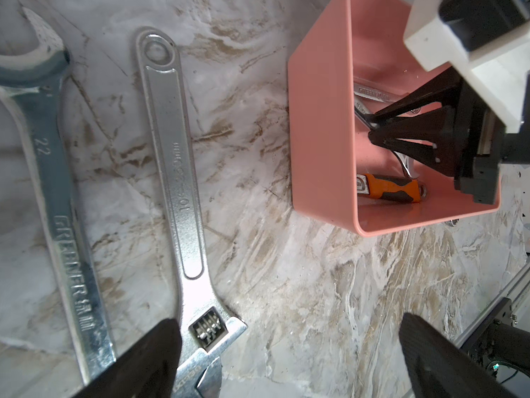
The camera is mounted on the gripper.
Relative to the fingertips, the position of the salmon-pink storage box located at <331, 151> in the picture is higher.
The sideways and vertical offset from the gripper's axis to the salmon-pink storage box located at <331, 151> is 2.7 centimetres to the right and 3.9 centimetres up.
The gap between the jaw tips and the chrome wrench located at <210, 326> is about 10.0 centimetres.
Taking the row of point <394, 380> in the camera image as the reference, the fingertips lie above it.
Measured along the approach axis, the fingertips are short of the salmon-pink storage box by 9.0 centimetres.
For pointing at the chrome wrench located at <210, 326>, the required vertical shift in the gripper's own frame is down.
